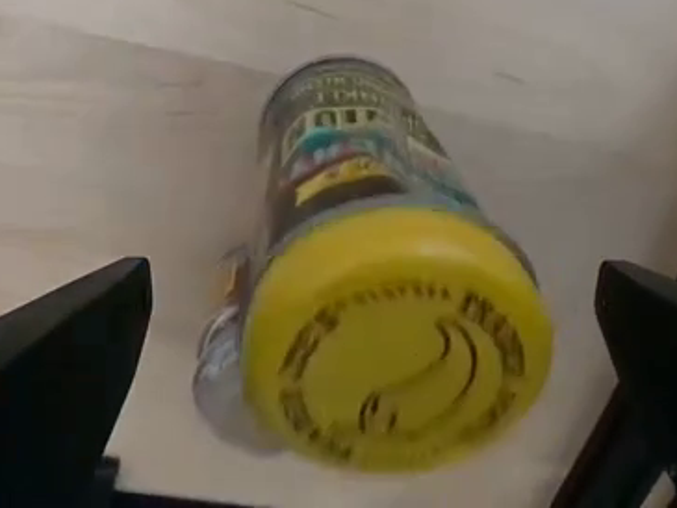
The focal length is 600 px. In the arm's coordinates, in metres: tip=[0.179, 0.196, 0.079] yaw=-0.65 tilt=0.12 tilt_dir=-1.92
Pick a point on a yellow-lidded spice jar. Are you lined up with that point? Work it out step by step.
Yellow-lidded spice jar: at (351, 158)
Where the gripper would land: (374, 278)
Error right in the picture ≈ -0.004 m
Error up in the picture ≈ 0.020 m
Picture right, in the arm's axes = (cos(yaw), sin(yaw)) = (cos(-0.65), sin(-0.65)) = (0.796, -0.605)
Picture up, in the arm's axes = (-sin(yaw), cos(yaw)) = (0.605, 0.796)
Move = error right × picture right + error up × picture up = -0.004 × (0.796, -0.605) + 0.020 × (0.605, 0.796) = (0.009, 0.018) m
New position = tip + move = (0.179, 0.196) + (0.009, 0.018) = (0.188, 0.214) m
Length of the move = √(0.009² + 0.018²) = 0.02012 m
Lined up (within 0.02 m)? 0.02012 ≥ 0.02, so no
